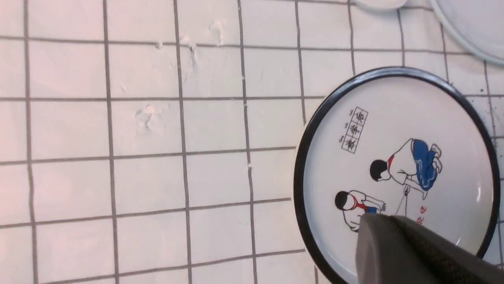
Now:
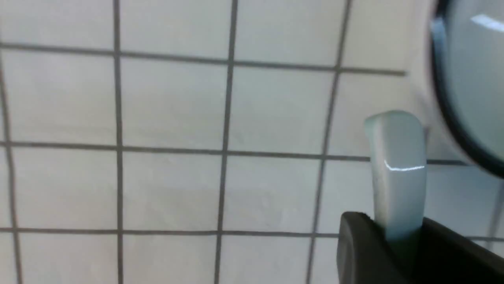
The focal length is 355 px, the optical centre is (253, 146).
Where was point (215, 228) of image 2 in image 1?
out of view
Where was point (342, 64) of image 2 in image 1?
out of view
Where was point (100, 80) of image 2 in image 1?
out of view
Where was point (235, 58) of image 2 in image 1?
out of view
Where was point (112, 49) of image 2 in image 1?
out of view
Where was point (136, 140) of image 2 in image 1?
out of view
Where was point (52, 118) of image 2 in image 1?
out of view
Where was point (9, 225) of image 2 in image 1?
out of view
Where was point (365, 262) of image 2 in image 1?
on the gripper
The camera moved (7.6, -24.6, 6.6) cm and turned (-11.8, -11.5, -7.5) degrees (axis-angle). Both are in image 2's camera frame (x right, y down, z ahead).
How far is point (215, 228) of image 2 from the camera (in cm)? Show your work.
In image 1: out of view, so can't triangulate
Depth by eye ≈ 16.7 cm
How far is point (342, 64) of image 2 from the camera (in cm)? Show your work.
In image 1: out of view, so can't triangulate
Depth by eye ≈ 14.9 cm
